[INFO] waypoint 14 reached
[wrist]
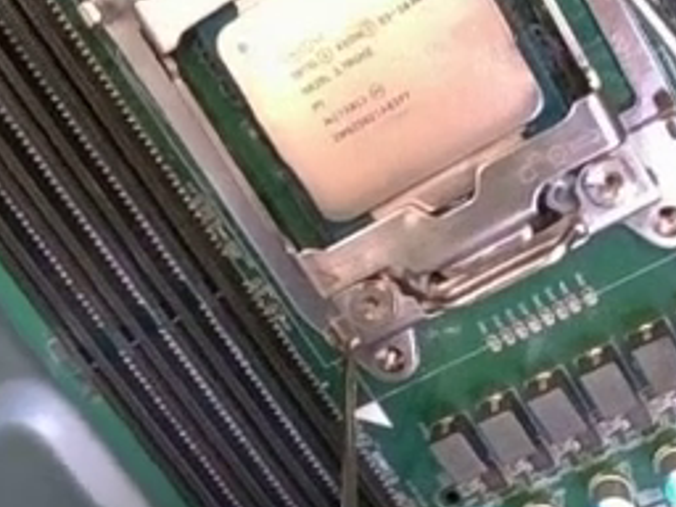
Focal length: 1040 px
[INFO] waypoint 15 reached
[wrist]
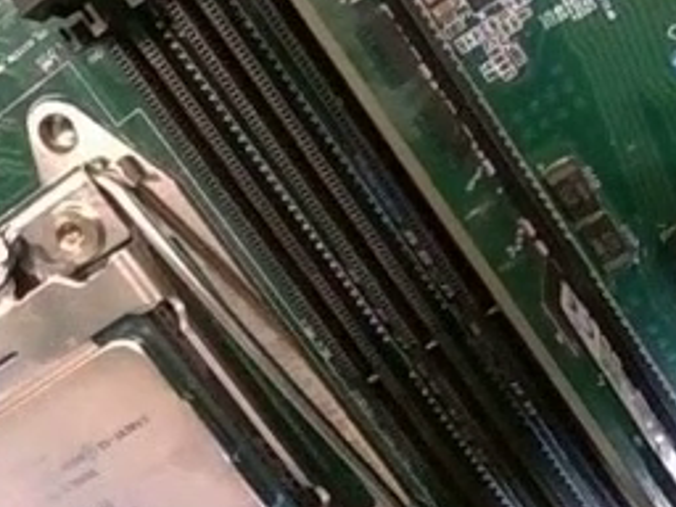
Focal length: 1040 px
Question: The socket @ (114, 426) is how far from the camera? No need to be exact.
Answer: 16 centimetres.

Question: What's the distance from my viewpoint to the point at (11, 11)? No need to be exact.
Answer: 15 centimetres.

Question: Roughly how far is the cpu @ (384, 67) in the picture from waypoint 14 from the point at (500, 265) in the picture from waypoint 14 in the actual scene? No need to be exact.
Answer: 4 centimetres.

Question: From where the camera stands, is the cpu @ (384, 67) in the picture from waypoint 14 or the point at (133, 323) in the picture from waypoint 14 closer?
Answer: The cpu @ (384, 67) in the picture from waypoint 14.

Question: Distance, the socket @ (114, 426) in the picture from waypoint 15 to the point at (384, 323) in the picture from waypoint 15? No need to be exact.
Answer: 4 centimetres.

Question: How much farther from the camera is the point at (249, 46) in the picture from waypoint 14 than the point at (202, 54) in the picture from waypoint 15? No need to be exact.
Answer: 3 centimetres.

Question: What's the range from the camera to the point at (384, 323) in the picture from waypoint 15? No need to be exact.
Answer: 15 centimetres.

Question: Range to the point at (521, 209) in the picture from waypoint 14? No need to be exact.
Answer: 17 centimetres.

